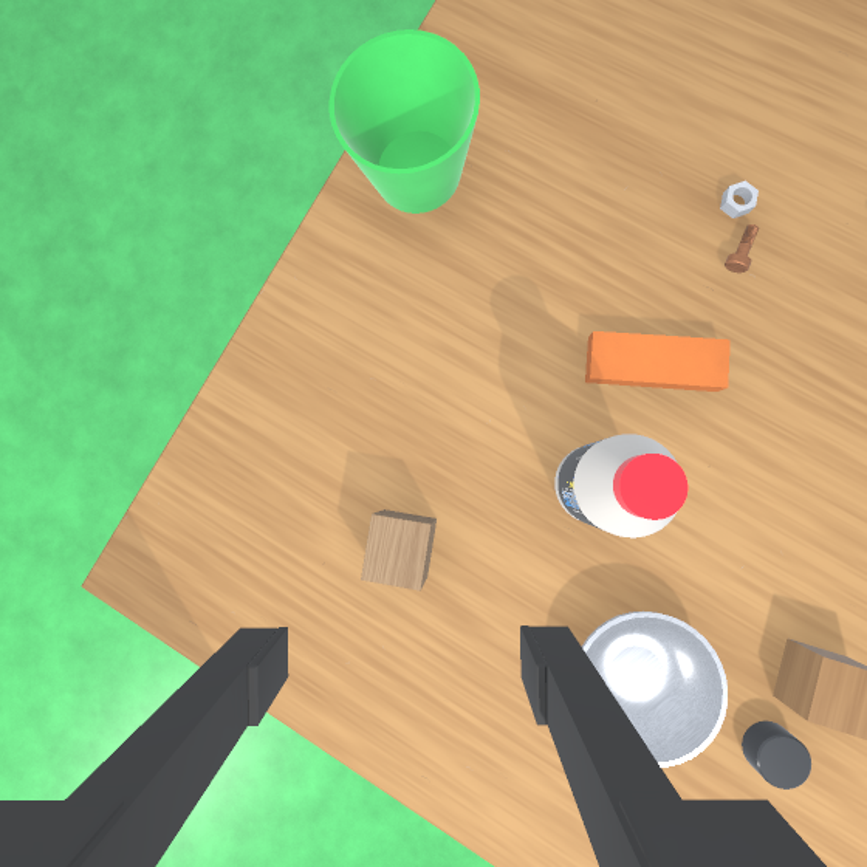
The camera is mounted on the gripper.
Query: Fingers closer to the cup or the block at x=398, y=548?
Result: The block.
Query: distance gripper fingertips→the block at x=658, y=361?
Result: 287 millimetres.
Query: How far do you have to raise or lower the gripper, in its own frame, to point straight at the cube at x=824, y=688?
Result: Down: 90 millimetres.
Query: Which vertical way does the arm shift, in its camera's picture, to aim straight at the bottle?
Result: Up.
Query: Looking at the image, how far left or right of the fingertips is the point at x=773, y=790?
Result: Right: 221 millimetres.
